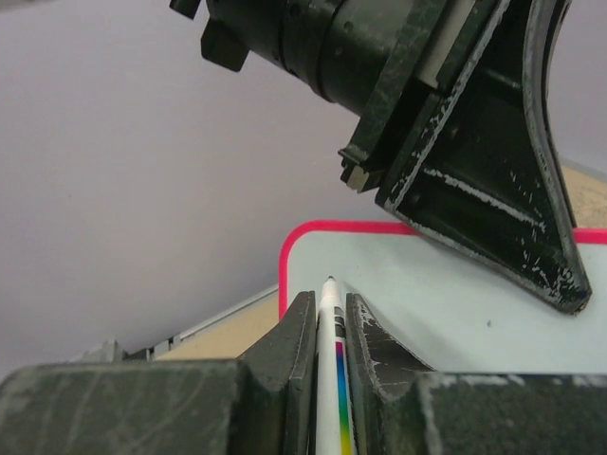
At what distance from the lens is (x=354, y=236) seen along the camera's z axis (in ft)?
0.651

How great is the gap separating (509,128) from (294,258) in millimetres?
120

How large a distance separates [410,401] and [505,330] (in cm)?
13.8

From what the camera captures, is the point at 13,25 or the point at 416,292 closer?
the point at 416,292

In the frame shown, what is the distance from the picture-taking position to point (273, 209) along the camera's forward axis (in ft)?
1.972

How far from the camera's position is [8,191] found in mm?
487

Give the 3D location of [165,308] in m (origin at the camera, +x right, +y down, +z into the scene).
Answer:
(-0.201, 0.119, 0.621)

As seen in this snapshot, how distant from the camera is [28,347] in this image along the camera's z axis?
586 millimetres

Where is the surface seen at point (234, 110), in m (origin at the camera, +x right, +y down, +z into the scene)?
(-0.084, -0.145, 0.520)

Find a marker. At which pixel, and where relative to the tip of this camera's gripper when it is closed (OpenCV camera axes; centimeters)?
[330, 327], offset (-0.3, 0.1, -2.6)

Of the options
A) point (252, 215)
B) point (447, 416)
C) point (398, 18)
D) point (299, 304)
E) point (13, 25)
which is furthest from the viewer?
point (252, 215)

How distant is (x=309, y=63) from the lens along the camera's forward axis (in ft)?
0.557

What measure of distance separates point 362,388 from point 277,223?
1.788ft

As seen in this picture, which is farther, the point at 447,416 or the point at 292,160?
the point at 292,160

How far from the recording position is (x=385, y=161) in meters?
0.154

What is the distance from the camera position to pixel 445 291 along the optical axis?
172mm

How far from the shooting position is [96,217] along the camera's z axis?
20.91 inches

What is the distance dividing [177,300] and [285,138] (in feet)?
0.937
